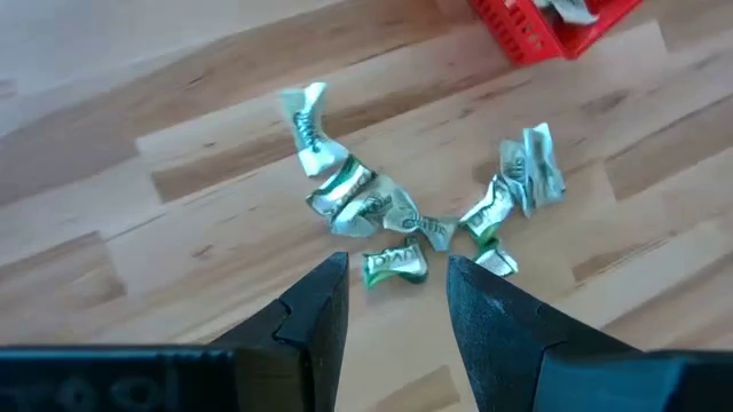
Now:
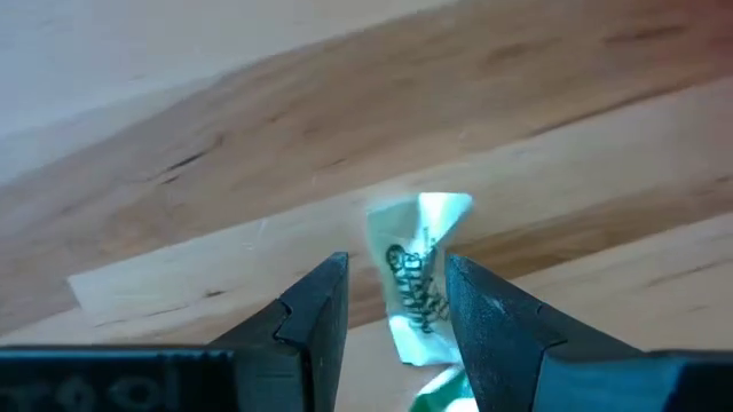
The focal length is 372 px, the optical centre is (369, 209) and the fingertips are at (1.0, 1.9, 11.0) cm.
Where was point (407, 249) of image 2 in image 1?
[302, 113]
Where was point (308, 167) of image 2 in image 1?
[252, 81]
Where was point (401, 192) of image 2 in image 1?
[295, 90]
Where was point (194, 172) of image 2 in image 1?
[199, 85]
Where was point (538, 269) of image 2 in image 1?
[365, 126]
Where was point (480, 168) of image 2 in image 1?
[329, 79]
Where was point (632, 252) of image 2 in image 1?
[408, 116]
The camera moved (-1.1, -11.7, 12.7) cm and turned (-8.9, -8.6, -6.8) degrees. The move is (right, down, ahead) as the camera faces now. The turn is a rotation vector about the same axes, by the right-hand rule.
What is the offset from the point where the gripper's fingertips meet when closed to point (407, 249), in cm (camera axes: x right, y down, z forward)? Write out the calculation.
Match in image 1: (302, 113)
Lens distortion: small
With the camera's turn undone = (302, 113) rotated by (8.9, 8.6, 6.8) degrees = (372, 46)
Parallax in y = 46 - 249 = -203 px
Pixels from centre = 46 - 209 = -163 px
Depth = (focal length * move down - pixels from centre * move ahead) / parallax = (372 * (-11.7) - (-163) * 12.7) / (-203) = (-4352.4 - (-2070.1)) / (-203) = -2282.3 / (-203) = 11.2 cm
Right of the camera = (x - centre x) * depth / focal length = (407 - 369) * 11.2 / 372 = 1.1 cm
Down from the camera = (y - centre y) * depth / focal length = (249 - 209) * 11.2 / 372 = 1.2 cm
Offset = (right, down, depth) - fingertips = (1.1, 1.2, 11.2) - (1.0, 1.9, 11.0) = (0.1, -0.7, 0.2) cm
Is that point where the fingertips would close? yes
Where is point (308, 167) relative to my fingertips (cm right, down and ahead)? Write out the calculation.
Match in image 1: (252, 81)
Lens distortion: small
With the camera's turn undone = (252, 81) rotated by (8.9, 8.6, 6.8) degrees = (325, 7)
Parallax in y = 7 - 167 = -160 px
Pixels from centre = 7 - 209 = -202 px
Depth = (focal length * move down - pixels from centre * move ahead) / parallax = (372 * (-11.7) - (-202) * 12.7) / (-160) = (-4352.4 - (-2565.4)) / (-160) = -1787 / (-160) = 11.2 cm
Right of the camera = (x - centre x) * depth / focal length = (308 - 369) * 11.2 / 372 = -1.8 cm
Down from the camera = (y - centre y) * depth / focal length = (167 - 209) * 11.2 / 372 = -1.3 cm
Offset = (right, down, depth) - fingertips = (-1.8, -1.3, 11.2) - (1.0, 1.9, 11.0) = (-2.8, -3.2, 0.2) cm
Is that point where the fingertips would close? no
